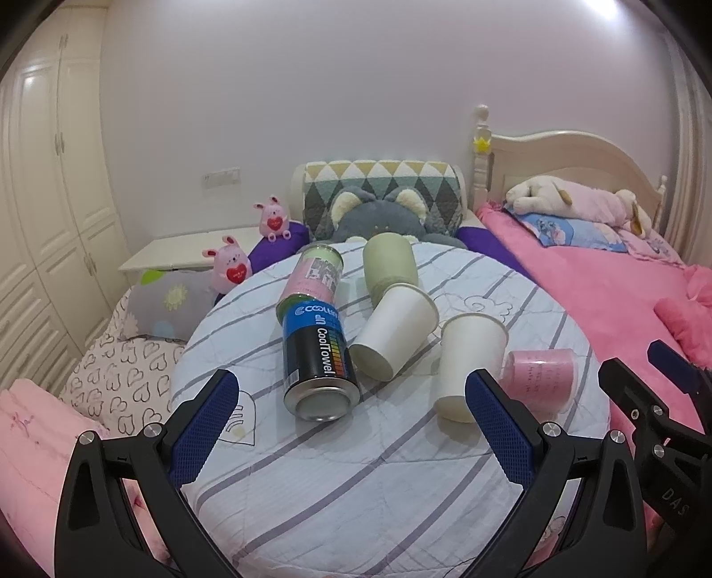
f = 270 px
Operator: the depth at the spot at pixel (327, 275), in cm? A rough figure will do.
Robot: 34cm
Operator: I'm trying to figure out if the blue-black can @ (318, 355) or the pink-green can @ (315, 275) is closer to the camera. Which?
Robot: the blue-black can
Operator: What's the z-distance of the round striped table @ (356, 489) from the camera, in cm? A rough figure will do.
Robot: 17cm
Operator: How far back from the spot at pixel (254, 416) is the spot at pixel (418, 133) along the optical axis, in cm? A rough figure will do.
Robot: 82cm
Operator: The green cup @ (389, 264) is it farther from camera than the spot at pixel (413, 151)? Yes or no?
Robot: no
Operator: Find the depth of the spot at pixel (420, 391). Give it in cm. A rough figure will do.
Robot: 25cm
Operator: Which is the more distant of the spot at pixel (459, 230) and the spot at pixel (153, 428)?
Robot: the spot at pixel (459, 230)
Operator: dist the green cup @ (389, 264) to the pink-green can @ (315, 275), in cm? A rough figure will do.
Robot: 10cm
